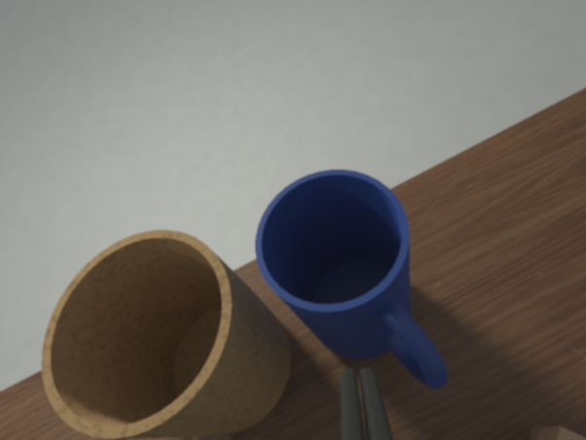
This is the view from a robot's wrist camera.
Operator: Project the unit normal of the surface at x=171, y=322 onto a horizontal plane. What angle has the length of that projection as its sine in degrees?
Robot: 88
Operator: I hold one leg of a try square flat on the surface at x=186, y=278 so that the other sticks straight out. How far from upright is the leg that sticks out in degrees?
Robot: 89
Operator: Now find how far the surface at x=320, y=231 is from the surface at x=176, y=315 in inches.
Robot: 4.5
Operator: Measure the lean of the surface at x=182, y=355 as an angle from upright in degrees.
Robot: 89
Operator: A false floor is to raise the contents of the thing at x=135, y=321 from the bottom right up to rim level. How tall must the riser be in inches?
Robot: 4.2
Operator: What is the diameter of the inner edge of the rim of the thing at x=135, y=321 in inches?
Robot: 3.2
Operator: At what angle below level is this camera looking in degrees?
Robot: 59
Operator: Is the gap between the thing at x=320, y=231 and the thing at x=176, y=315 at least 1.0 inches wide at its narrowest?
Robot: No
